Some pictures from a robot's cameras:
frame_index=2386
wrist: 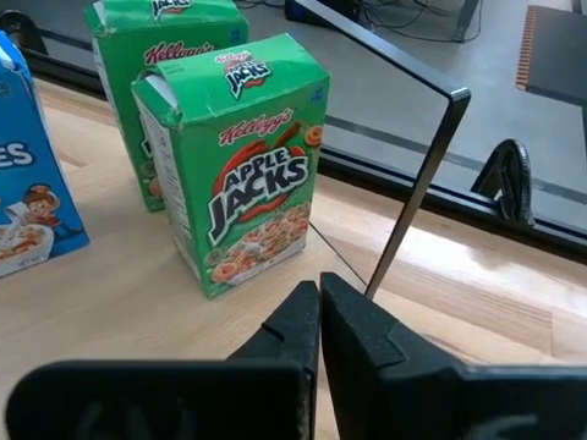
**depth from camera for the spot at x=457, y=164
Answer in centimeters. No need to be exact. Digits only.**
167

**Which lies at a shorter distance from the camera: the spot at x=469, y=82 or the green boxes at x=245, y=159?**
green boxes at x=245, y=159

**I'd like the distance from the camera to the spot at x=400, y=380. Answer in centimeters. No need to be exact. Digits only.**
5

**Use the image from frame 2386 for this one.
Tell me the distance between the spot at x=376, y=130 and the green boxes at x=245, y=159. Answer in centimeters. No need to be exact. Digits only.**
172

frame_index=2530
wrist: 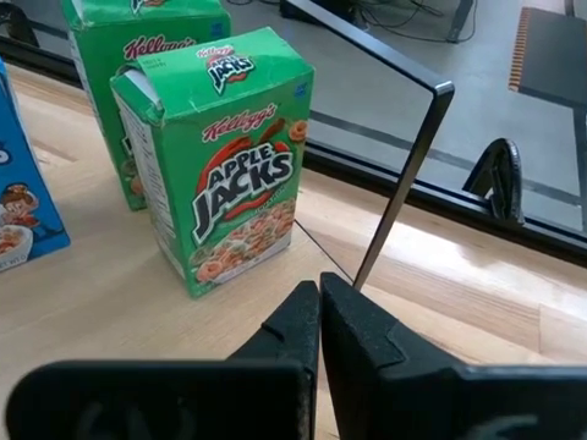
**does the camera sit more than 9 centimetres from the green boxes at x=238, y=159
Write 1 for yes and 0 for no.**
1

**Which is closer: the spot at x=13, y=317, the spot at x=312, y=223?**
spot at x=13, y=317

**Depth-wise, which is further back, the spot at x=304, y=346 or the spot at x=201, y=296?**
spot at x=201, y=296

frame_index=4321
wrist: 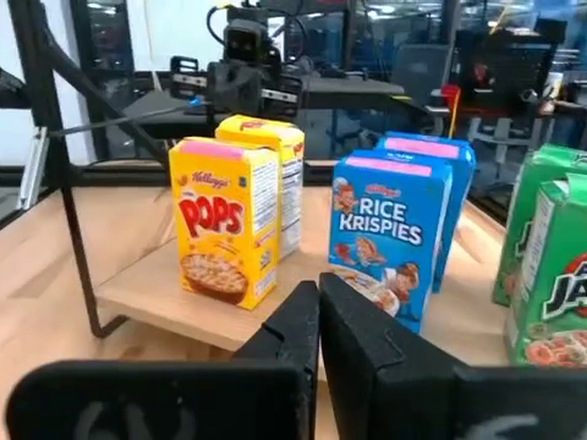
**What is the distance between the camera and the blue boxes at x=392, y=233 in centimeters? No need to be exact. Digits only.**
26

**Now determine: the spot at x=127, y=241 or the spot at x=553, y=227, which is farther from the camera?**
spot at x=127, y=241

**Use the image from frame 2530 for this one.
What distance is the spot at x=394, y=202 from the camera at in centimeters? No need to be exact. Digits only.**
18

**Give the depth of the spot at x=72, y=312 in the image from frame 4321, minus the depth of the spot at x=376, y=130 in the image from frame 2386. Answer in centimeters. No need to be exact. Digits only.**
-143

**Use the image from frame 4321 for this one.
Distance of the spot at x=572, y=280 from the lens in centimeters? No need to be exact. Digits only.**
23

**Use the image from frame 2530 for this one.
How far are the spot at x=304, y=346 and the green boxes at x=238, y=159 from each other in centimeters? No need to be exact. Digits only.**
12

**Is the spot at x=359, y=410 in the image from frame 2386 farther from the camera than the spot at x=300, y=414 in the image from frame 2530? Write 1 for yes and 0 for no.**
1

